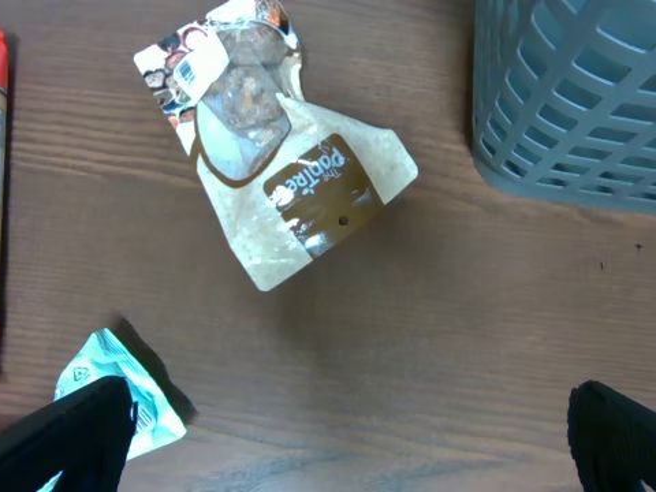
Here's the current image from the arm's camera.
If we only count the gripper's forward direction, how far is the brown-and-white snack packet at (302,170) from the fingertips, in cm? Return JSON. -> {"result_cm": 23.7}
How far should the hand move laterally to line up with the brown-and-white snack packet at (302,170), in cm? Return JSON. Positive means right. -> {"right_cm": -3.6}
